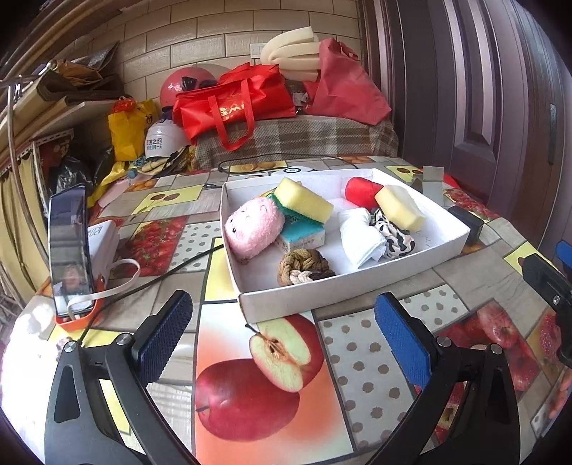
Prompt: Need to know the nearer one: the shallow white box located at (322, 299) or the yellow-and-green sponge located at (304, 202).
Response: the shallow white box

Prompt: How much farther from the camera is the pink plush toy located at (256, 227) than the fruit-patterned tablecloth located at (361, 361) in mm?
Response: 75 mm

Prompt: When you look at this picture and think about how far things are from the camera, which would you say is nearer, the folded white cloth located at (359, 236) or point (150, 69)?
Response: the folded white cloth located at (359, 236)

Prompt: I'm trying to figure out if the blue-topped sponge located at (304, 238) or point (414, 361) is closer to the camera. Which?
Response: point (414, 361)

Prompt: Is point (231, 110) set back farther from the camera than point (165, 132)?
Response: no

